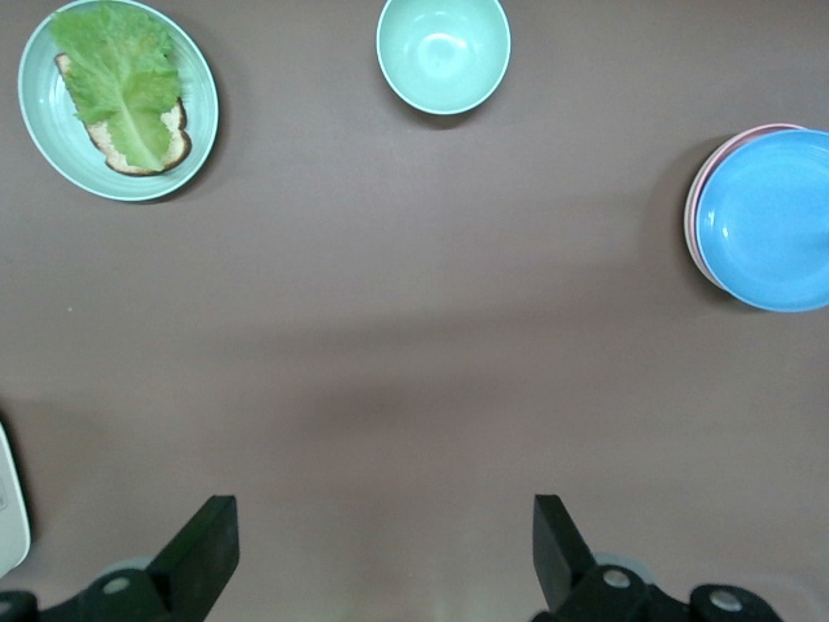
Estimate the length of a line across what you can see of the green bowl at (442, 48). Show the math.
Physical size: about 13.1 cm
Edge pixels: (378, 57), (508, 57)
Size in pixels = 508 - 378 = 130 px
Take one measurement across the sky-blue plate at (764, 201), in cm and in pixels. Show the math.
Physical size: about 19.2 cm
Edge pixels: (762, 138), (762, 307)
Size in pixels = 307 - 138 = 169 px
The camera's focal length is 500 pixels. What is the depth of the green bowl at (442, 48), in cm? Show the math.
Depth = focal length * physical size / size in pixels = 500 * 13.1 / 130 = 50.4 cm
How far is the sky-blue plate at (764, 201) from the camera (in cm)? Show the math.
Depth = focal length * physical size / size in pixels = 500 * 19.2 / 169 = 56.8 cm
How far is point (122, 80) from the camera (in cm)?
50.5
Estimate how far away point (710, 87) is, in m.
0.565
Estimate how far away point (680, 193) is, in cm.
58.8
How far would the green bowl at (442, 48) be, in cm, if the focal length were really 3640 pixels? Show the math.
Depth = focal length * physical size / size in pixels = 3640 * 13.1 / 130 = 366.8 cm
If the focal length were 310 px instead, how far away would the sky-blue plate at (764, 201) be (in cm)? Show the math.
Depth = focal length * physical size / size in pixels = 310 * 19.2 / 169 = 35.2 cm
